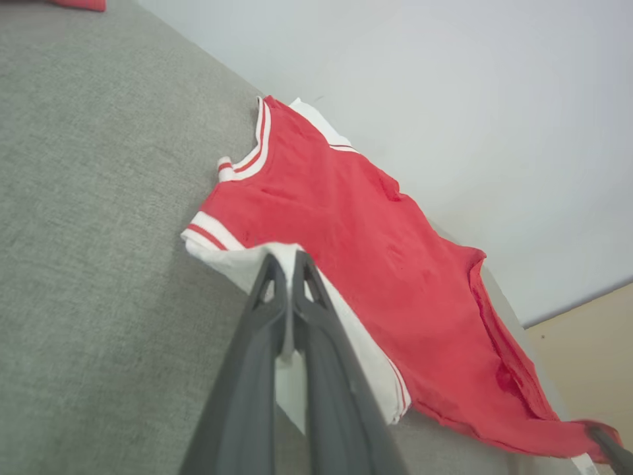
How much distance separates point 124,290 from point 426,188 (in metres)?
0.768

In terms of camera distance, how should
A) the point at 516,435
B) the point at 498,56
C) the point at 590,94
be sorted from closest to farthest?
the point at 516,435
the point at 498,56
the point at 590,94

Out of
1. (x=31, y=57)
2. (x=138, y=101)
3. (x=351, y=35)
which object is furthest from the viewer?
(x=351, y=35)

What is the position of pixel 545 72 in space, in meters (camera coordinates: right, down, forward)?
(0.432, -0.313, 0.640)

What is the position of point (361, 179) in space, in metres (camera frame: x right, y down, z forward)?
(0.051, -0.068, 0.386)

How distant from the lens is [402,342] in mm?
241

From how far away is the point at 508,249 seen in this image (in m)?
1.021

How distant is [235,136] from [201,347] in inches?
6.80

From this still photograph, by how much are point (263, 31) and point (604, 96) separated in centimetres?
70.1

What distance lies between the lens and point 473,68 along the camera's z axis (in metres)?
0.612

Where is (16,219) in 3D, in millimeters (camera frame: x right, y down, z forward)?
(-121, -7, 114)

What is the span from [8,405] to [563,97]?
0.905 metres

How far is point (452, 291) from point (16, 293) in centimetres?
37.5

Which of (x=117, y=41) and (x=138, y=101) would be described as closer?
(x=138, y=101)

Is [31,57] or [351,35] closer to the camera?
[31,57]

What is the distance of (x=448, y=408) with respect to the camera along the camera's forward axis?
9.50 inches

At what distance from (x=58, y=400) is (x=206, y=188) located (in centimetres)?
13.0

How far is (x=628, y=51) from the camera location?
0.633m

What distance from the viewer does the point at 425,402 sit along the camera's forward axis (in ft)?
0.744

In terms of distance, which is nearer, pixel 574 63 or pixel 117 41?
pixel 117 41

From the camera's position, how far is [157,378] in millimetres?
125

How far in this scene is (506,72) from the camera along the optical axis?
2.059 ft

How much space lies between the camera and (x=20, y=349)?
0.324ft
